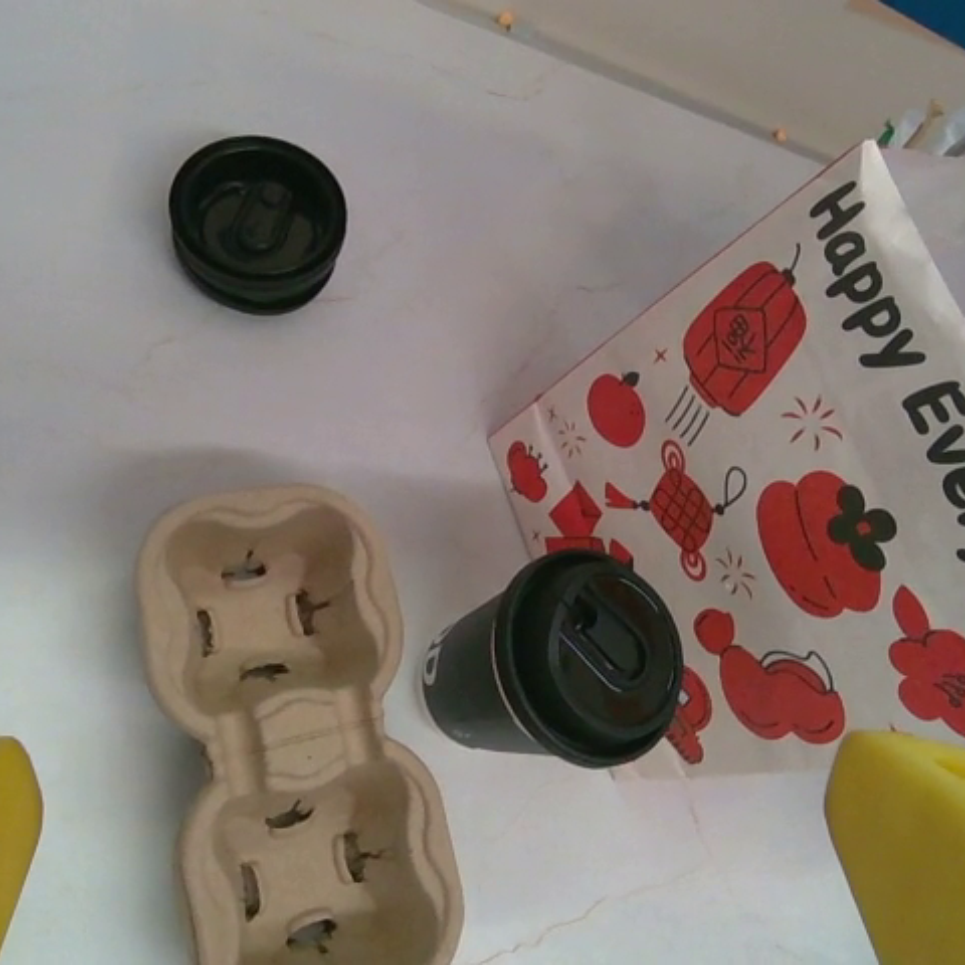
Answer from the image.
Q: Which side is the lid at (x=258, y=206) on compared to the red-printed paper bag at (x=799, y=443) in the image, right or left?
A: Left.
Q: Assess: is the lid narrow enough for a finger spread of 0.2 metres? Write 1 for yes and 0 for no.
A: 1
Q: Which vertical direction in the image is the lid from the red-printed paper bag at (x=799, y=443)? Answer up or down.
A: Up.
